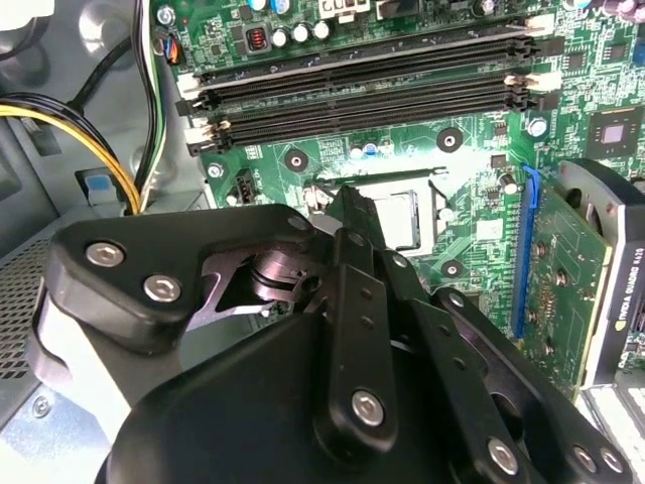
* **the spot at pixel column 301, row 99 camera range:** 184 millimeters
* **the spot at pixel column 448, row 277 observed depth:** 229 millimeters
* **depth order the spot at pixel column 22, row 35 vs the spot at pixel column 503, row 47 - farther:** The spot at pixel column 503, row 47
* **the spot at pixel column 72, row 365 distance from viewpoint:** 74 millimeters
